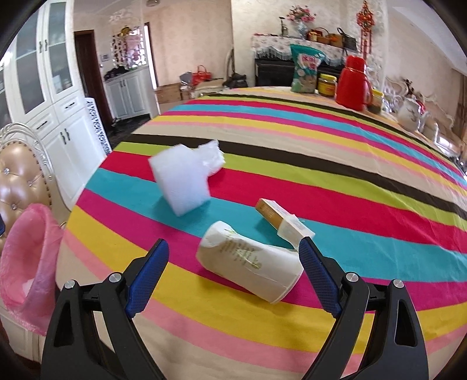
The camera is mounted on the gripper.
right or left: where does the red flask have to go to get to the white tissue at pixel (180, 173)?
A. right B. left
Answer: B
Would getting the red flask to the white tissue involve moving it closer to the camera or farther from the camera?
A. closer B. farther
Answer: A
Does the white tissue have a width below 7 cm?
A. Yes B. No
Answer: A
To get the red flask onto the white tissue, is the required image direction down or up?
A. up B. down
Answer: B
